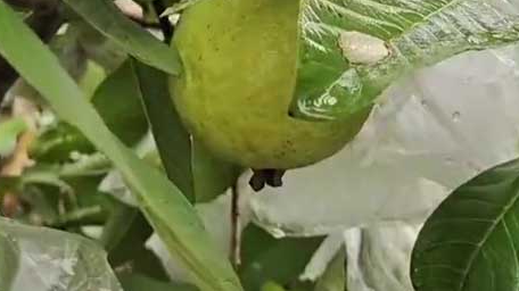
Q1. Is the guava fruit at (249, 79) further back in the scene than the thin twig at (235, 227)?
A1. no

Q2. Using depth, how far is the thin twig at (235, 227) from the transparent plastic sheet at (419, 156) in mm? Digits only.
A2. 111

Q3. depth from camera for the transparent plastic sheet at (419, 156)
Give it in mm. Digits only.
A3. 820

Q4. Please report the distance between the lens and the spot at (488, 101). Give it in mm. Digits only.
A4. 821

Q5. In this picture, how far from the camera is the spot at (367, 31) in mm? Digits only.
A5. 598

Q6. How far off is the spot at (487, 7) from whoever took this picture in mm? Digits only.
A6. 633

